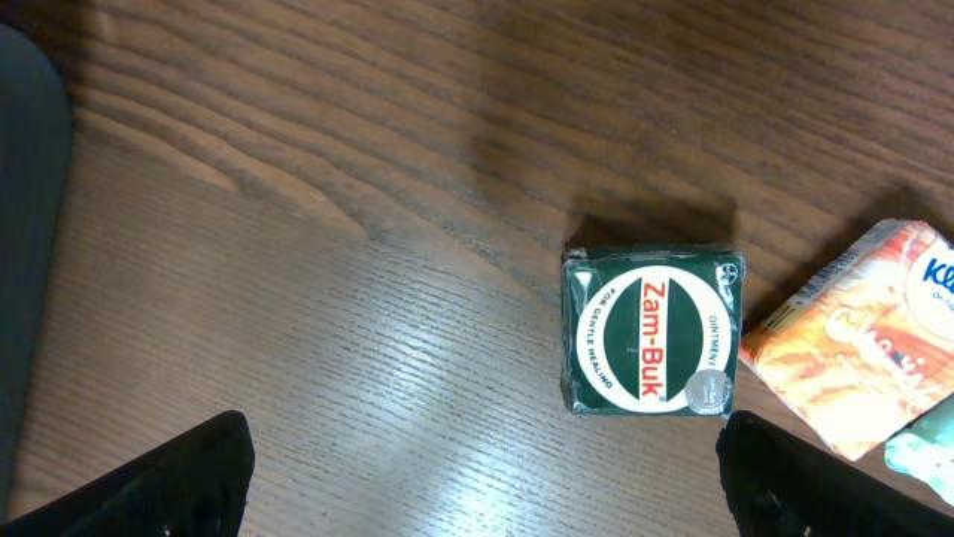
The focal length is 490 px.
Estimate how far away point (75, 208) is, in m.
0.217
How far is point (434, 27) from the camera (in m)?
0.186
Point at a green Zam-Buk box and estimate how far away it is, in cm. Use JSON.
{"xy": [650, 296], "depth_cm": 17.2}
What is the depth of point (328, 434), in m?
0.226
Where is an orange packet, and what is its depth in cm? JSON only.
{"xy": [850, 352], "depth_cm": 16.6}
